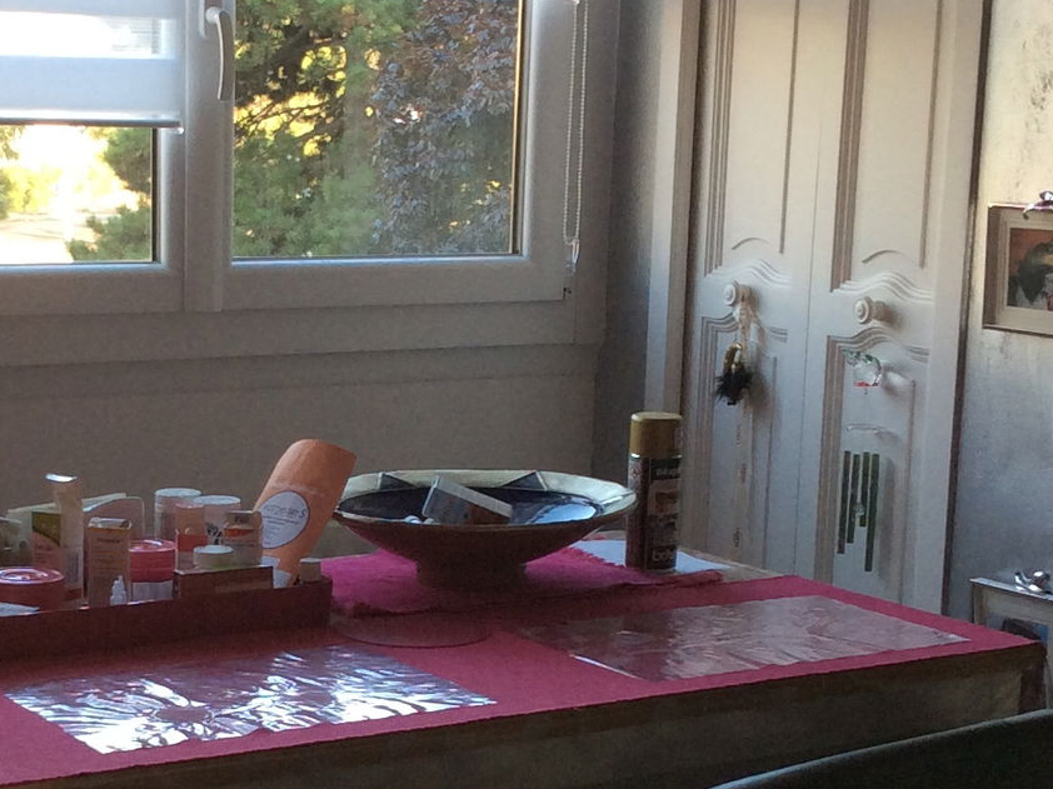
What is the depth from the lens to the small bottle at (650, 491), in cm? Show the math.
Opposite edges: (659, 410), (651, 573)
Physical size parallel to the image plane ~ 21.4 cm
Size in the image = sqrt((659 - 651)**2 + (573 - 410)**2) = 163 px
Focal length ~ 2470 px
Distance = focal length * physical size / size in the image = 2470 * 21.4 / 163 = 324.3 cm
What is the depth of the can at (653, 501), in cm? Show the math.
Opposite edges: (655, 411), (651, 573)
Physical size parallel to the image plane ~ 21.3 cm
Size in the image = sqrt((655 - 651)**2 + (573 - 411)**2) = 162 px
Distance = focal length * physical size / size in the image = 2470 * 21.3 / 162 = 324.8 cm
